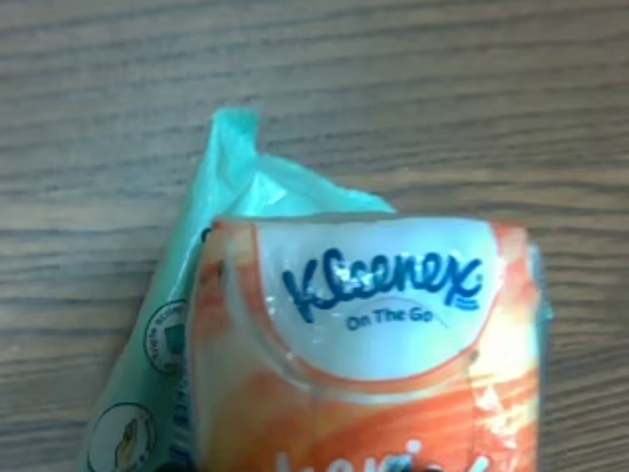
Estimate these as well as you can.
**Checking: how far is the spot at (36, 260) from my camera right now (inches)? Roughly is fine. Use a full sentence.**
From the lens, the spot at (36, 260) is about 8 inches away.

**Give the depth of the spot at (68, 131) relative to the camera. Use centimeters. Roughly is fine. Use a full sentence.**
Seen from the camera, the spot at (68, 131) lies at a depth of 21 centimeters.

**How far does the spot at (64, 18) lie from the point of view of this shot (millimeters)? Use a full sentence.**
The distance between the lens and the spot at (64, 18) is 211 millimeters.

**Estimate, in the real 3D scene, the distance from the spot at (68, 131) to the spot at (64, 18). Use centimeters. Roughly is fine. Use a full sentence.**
The spot at (68, 131) and the spot at (64, 18) are 4 centimeters apart.

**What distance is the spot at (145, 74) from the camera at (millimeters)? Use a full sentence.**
Seen from the camera, the spot at (145, 74) lies at a depth of 215 millimeters.

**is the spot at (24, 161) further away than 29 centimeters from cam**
no

